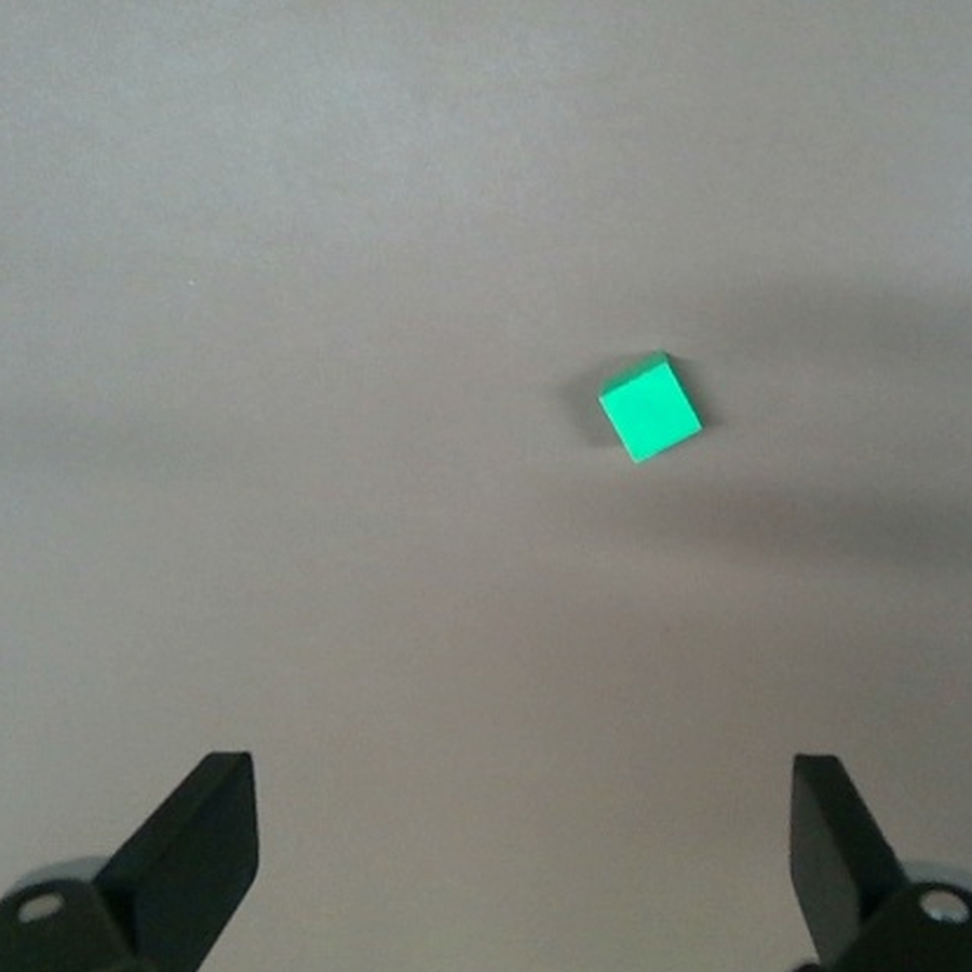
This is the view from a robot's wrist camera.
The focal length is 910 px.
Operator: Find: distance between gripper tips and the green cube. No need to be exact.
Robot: 10 inches
